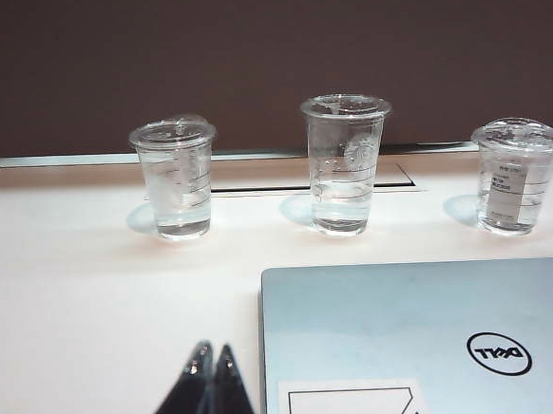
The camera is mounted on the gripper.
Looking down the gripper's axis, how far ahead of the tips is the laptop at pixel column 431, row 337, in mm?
162 mm or so.
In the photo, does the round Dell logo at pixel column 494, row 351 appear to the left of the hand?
no
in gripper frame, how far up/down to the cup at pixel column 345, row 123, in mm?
For the arm to point straight at the cup at pixel column 345, row 123, its up/down shift in the gripper's own frame is 75 mm down.
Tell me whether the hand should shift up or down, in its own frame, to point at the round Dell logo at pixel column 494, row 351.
You'd move down.
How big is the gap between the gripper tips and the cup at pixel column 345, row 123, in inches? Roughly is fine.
The cup at pixel column 345, row 123 is 14 in away.
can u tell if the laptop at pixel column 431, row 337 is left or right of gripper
Right, that's it.
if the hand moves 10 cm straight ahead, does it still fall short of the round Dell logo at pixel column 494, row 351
yes
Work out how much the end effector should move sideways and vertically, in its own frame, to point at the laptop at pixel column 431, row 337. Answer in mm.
It's 136 mm to the right and 172 mm down.
